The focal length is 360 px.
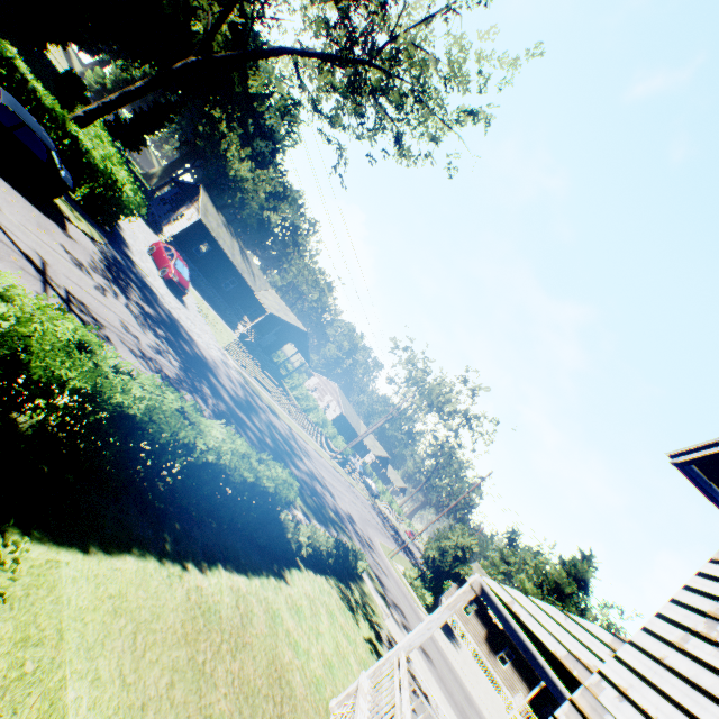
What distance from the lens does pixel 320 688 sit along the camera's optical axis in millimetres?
8211

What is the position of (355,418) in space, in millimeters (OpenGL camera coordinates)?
(-785, -11771, -71750)

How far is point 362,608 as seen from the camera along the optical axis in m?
15.0

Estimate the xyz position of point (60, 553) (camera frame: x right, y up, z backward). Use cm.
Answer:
(-398, -258, -478)

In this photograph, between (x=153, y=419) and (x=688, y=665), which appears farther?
(x=153, y=419)

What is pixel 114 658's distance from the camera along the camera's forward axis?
4.49 m

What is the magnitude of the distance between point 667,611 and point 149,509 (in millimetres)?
8133

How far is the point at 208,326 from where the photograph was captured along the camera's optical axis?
27172 millimetres

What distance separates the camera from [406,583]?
29547mm

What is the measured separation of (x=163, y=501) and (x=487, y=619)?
43.5 metres

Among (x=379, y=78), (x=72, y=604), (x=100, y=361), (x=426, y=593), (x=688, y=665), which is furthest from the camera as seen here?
(x=426, y=593)

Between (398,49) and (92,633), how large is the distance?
23431 mm

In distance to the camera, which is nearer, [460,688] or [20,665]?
[20,665]

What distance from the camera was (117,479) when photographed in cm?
596

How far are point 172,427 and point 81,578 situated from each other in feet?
7.51

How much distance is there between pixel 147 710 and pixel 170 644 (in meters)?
0.96

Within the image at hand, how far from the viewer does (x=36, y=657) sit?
3.78 meters

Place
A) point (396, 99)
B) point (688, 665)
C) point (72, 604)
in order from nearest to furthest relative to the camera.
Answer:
point (688, 665) < point (72, 604) < point (396, 99)

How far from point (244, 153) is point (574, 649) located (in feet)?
268

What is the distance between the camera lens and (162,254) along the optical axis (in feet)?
79.0

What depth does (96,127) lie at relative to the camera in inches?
1032

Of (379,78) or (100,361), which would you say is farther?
(379,78)

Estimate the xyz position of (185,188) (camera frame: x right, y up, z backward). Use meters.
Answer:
(-19.13, 18.88, -39.62)
